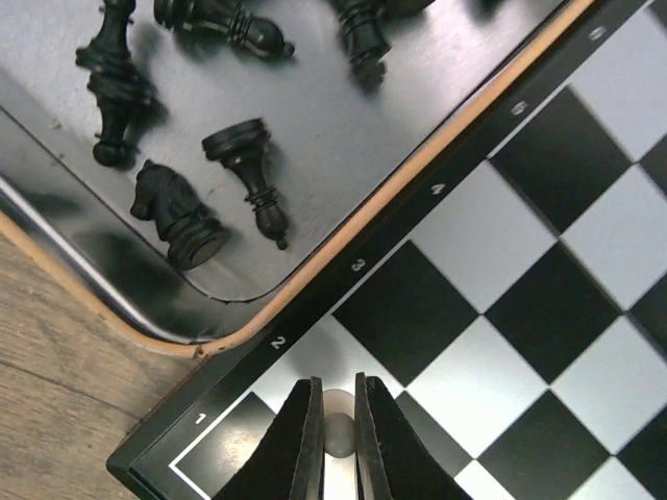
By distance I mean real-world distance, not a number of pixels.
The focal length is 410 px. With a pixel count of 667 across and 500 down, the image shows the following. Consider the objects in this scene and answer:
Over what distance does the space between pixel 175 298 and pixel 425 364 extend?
0.242 ft

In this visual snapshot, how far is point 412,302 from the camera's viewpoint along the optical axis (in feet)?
0.390

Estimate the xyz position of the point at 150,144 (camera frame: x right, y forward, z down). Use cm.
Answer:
(-5.7, 12.3, -3.3)

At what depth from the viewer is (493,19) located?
128 millimetres

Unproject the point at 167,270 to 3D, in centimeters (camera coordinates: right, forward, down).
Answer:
(-5.1, 12.2, 0.5)

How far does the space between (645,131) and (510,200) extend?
47 millimetres

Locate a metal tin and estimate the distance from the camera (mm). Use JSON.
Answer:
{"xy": [313, 135], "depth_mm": 126}

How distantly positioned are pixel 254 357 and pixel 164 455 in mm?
39

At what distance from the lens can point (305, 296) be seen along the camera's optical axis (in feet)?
0.383

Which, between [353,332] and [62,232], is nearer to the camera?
[62,232]

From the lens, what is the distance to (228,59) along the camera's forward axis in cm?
12.3

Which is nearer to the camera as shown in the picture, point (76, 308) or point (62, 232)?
point (62, 232)

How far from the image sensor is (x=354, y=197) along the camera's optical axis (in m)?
0.129

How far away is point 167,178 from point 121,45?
3.7 cm

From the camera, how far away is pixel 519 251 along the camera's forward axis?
0.120 m

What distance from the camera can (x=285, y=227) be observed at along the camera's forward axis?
11.9cm

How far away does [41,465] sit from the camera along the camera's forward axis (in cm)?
13.1
